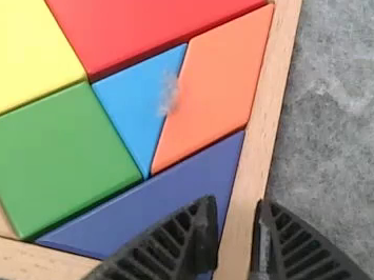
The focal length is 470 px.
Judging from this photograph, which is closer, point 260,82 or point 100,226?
point 100,226

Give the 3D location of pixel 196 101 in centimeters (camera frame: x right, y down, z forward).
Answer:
(0.3, -1.2, 15.2)

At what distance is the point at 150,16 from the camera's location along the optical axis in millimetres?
160

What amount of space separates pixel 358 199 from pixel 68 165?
0.092 meters

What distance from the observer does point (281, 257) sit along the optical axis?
0.104 meters

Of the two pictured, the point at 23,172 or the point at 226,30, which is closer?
the point at 23,172

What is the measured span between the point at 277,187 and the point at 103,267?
0.071 m

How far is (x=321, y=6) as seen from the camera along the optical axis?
0.177m

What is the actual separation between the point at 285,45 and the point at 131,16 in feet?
0.173

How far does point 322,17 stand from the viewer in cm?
17.5

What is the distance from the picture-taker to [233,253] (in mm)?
134

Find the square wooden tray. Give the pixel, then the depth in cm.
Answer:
(270, 110), 15.4 cm

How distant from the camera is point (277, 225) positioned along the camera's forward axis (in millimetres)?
118

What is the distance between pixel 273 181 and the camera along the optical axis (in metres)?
0.153

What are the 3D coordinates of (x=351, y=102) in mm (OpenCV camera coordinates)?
(59, -13, 164)

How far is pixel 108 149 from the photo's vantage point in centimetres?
14.1

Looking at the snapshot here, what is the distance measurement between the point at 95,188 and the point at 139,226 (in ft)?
0.053

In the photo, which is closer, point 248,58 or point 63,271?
point 63,271
